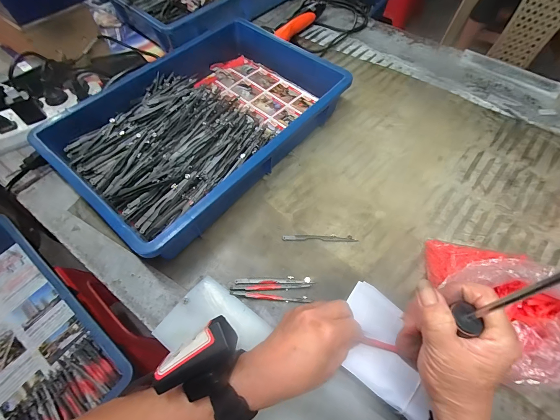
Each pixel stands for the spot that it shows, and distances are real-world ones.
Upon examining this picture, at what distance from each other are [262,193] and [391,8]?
77.95 inches

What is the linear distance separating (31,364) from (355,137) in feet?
2.23

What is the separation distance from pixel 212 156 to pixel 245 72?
0.860 feet

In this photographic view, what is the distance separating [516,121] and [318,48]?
0.42 metres

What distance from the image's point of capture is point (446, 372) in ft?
0.64

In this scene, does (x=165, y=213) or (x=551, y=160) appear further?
(x=551, y=160)

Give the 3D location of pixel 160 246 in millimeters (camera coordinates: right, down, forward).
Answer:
(-138, 42, 321)

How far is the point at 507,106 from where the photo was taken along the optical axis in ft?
1.77

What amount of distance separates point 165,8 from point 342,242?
633 millimetres

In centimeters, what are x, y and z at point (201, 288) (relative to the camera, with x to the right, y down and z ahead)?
(-10.3, 10.2, 36.2)

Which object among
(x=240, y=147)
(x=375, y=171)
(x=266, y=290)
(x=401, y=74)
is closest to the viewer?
(x=266, y=290)

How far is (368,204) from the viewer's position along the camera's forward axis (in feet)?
1.45

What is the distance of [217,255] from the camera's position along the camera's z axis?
1.283ft

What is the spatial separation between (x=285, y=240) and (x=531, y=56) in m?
0.93

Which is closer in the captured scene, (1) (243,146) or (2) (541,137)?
(1) (243,146)

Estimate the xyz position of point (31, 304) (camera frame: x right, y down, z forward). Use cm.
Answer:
(-45.8, 17.4, 51.2)

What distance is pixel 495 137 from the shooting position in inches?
19.71

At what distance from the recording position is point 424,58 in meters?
0.61

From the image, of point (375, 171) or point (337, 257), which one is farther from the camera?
point (375, 171)

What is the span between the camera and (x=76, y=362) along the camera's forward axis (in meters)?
0.45

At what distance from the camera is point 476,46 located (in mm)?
1447

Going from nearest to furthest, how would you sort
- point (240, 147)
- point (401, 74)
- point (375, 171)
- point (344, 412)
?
point (344, 412) → point (240, 147) → point (375, 171) → point (401, 74)

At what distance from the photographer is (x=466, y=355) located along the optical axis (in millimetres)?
192
